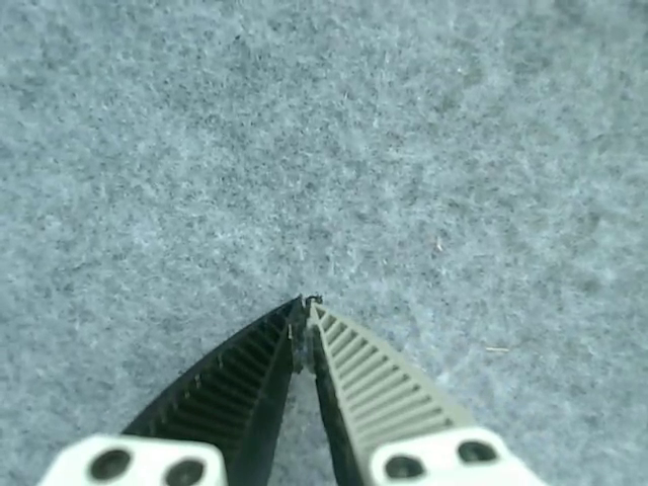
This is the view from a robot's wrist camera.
The point at (542,33) and the point at (258,24): distance? Report lengths in cm.
7.1 centimeters
which is deeper the point at (146,361) or the point at (482,21)
The point at (146,361)
Can you tell how far the point at (258,24) is from the camera? Report lengths in cm.
11.9 centimeters
Estimate the distance from the camera to the point at (542,33). Report lengths in cm.
11.4 centimeters
Range to the point at (66,213)? Report lengths in cm.
13.0 centimeters
Q: distance between the point at (325,341) and the point at (482,21)? Report lengths in cm.
8.8 centimeters
Tell me the distance from the viewpoint to the point at (531,54). Report lengths in cm.
11.5 centimeters
